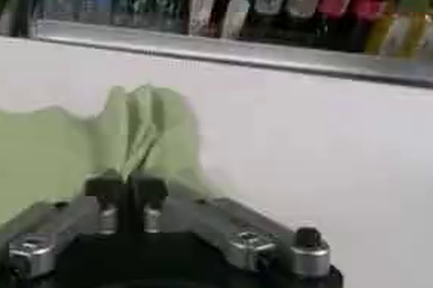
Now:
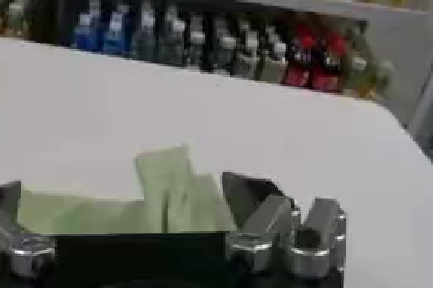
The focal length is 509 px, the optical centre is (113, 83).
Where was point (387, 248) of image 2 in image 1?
out of view
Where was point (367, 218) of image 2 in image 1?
out of view
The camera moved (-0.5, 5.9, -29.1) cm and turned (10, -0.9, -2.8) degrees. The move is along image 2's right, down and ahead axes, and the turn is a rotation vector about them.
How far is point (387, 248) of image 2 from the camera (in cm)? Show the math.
In image 1: out of view, so can't triangulate
Estimated depth ~ 37.0 cm
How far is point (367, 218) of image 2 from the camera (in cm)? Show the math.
In image 1: out of view, so can't triangulate
Estimated depth ~ 40.0 cm
